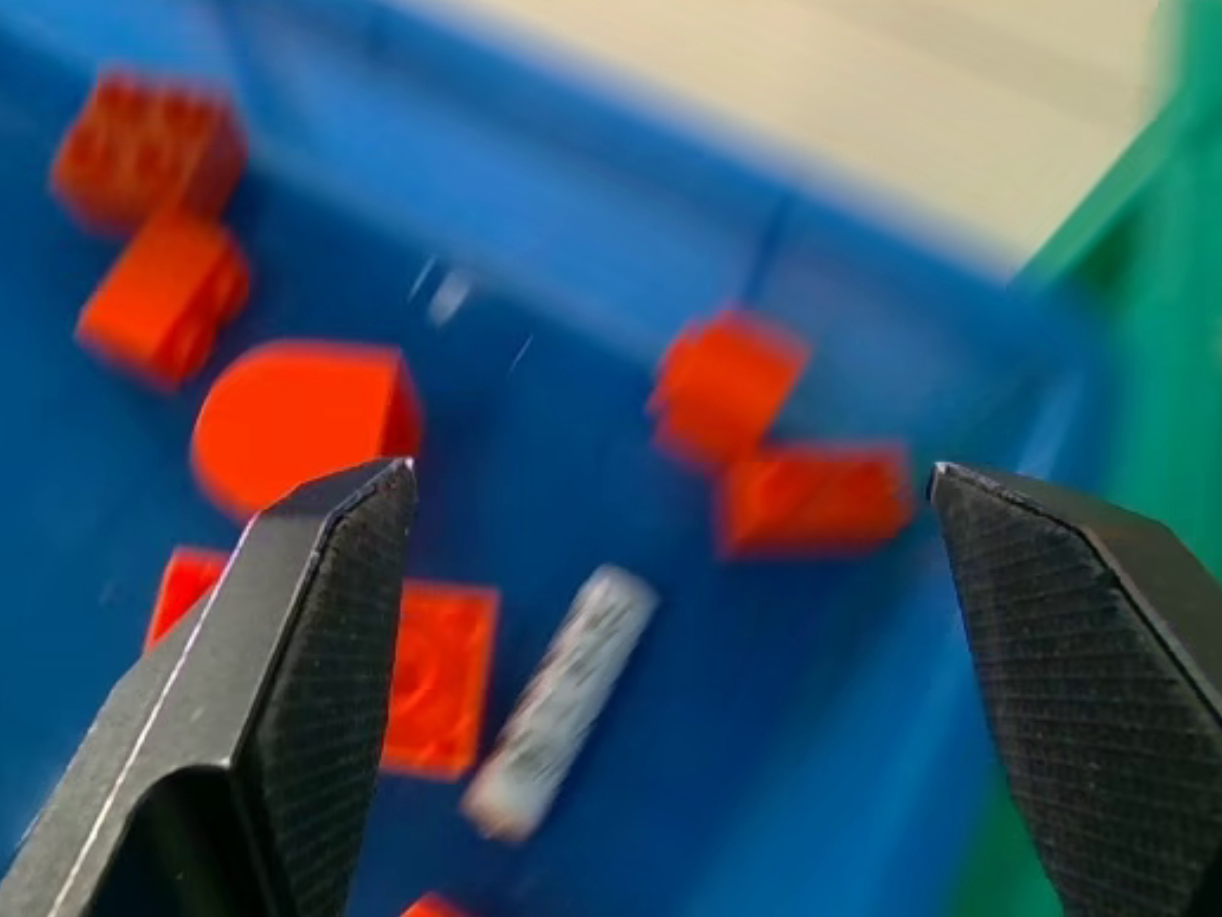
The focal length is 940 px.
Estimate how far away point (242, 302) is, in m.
0.21
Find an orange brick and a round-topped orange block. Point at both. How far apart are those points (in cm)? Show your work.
Orange brick: at (176, 283), depth ≈ 20.2 cm
Round-topped orange block: at (297, 413), depth ≈ 17.8 cm
Gap in the image plane ≈ 4.3 cm
Depth gap = 20.2 − 17.8 = 2.4 cm
Straight-line distance = √(gap in the image plane² + depth gap²) = √(4.3² + 2.4²) = 4.9 cm
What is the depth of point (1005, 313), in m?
0.16
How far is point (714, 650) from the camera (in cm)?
18.7
